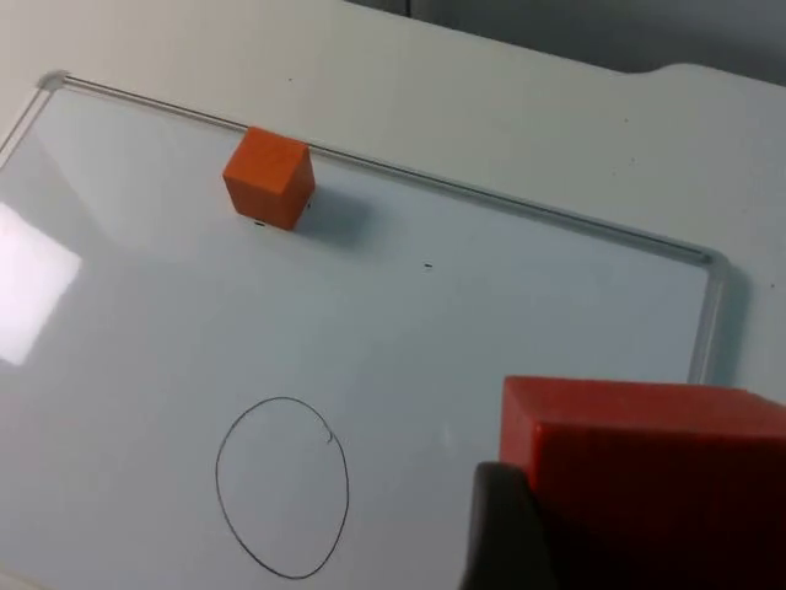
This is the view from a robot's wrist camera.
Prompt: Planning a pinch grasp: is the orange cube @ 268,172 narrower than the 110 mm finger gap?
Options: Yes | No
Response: Yes

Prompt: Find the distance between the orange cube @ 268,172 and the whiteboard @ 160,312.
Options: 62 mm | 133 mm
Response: 133 mm

